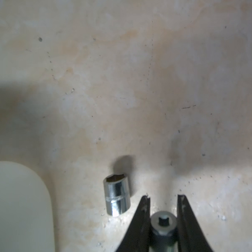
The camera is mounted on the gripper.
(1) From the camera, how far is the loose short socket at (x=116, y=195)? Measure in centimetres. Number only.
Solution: 11.9
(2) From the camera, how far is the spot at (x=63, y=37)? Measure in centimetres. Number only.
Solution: 14.3
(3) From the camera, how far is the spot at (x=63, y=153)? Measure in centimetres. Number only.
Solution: 15.0
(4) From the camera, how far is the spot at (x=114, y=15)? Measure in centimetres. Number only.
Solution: 12.9
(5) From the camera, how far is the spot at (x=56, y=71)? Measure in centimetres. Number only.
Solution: 14.7
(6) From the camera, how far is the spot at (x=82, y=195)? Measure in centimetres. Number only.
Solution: 14.8
